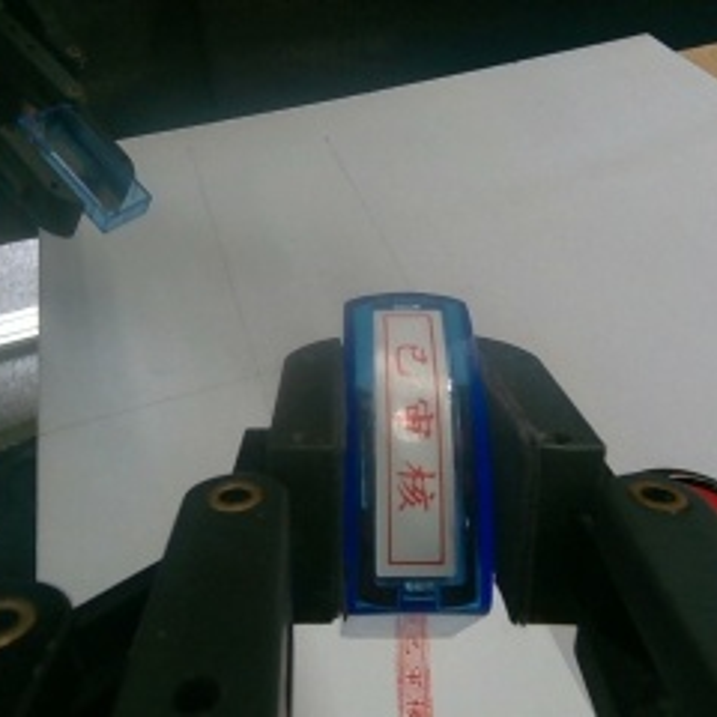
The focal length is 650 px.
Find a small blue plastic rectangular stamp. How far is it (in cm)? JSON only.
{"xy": [416, 440], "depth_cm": 8.8}
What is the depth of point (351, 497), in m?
0.086
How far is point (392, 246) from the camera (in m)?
0.379
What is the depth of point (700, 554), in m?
0.060
